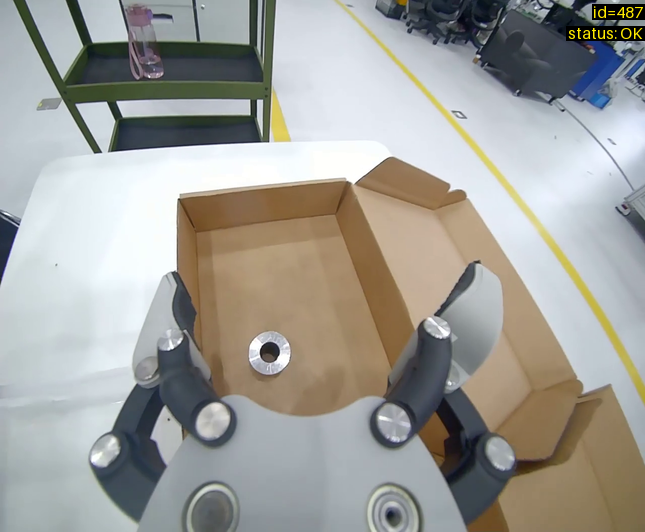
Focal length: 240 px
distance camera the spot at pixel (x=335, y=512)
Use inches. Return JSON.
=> {"answer_in": 1.7}
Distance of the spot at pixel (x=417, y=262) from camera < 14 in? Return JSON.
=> {"answer": true}
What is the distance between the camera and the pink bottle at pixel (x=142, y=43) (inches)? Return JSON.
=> {"answer_in": 29.3}
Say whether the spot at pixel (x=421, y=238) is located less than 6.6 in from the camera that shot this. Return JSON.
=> {"answer": false}
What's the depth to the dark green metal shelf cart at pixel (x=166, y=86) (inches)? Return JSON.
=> {"answer_in": 28.8}
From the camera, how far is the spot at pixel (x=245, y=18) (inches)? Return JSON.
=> {"answer_in": 52.7}
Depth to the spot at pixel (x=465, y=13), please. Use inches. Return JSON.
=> {"answer_in": 107.9}
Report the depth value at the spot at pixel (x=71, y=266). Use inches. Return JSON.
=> {"answer_in": 11.1}
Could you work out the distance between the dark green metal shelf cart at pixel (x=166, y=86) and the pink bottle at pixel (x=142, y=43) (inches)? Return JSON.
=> {"answer_in": 8.0}
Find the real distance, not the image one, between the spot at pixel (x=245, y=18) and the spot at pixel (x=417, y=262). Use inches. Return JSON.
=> {"answer_in": 72.4}
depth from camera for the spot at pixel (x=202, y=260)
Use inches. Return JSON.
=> {"answer_in": 11.9}
